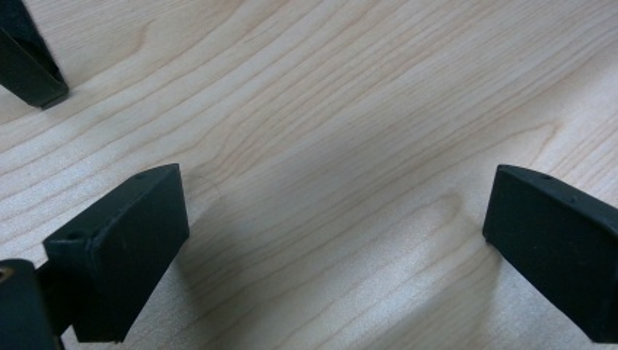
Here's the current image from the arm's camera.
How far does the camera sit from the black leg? about 9.6 cm
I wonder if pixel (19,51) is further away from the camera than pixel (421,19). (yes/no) no
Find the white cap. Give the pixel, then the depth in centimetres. I'd need a view that shows the white cap, and this one doesn't.
